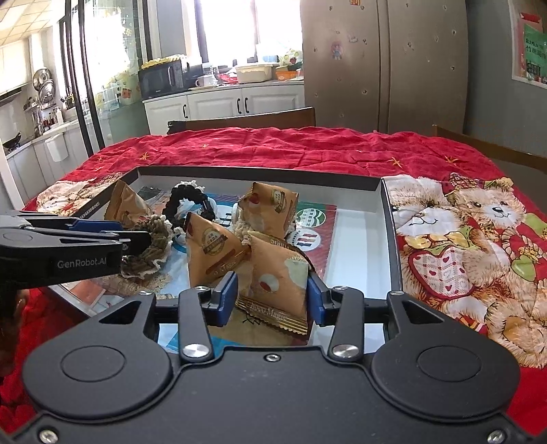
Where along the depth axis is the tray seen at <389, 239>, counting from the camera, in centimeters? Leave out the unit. 17.2
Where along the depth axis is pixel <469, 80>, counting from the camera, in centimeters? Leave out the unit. 94.4
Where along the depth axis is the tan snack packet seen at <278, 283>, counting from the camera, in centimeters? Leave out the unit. 12.6
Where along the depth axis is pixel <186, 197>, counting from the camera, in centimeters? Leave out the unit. 25.5
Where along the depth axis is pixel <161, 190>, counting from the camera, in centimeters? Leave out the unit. 32.0
